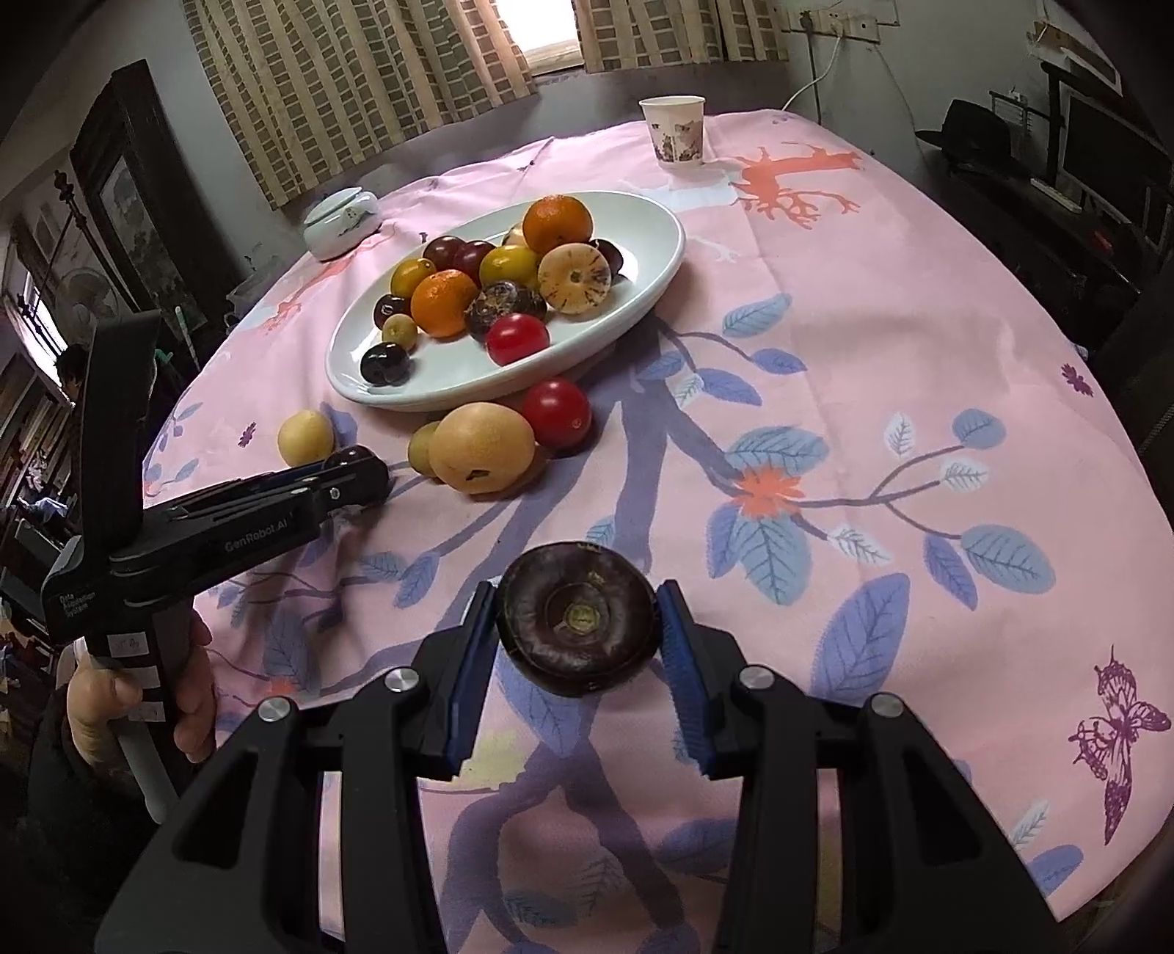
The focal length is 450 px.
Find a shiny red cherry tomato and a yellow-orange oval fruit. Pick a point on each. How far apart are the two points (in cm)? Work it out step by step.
Shiny red cherry tomato: pixel (556, 409), depth: about 18.7 cm
Yellow-orange oval fruit: pixel (483, 445), depth: about 17.0 cm
Gap in the image plane: about 3.2 cm
Depth gap = 18.7 - 17.0 = 1.7 cm
Total distance = sqrt(gap in the image plane^2 + depth gap^2) = sqrt(3.2^2 + 1.7^2) = 3.6 cm
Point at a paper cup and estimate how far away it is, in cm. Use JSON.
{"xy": [674, 117], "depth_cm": 35.0}
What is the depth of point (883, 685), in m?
0.105
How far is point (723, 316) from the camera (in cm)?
22.4
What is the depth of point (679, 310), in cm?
24.1
